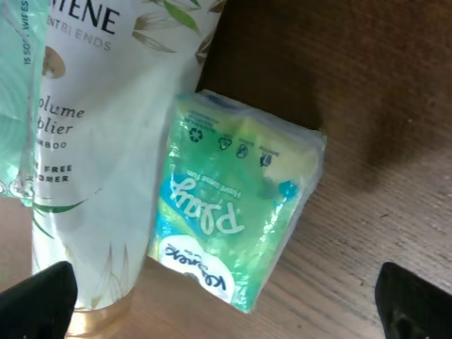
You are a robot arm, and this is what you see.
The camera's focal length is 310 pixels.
Prompt: If you cropped inward from the left edge of this photo, which would be cut off first, the packet at (244, 165) or the white Pantene conditioner tube at (128, 45)?
Response: The white Pantene conditioner tube.

Prompt: If the image were spun a whole turn in its own plane, would the white Pantene conditioner tube at (128, 45) lie to the left or right of the packet at (244, 165)?
Response: Left.

Prompt: Trimming the image from the top edge downward, which of the packet at (244, 165) or the white Pantene conditioner tube at (128, 45) stays visible longer?
Response: The packet.

Prompt: If the photo is cropped starting at the upper edge, would the packet at (244, 165) be removed before the white Pantene conditioner tube at (128, 45)?
Response: No.

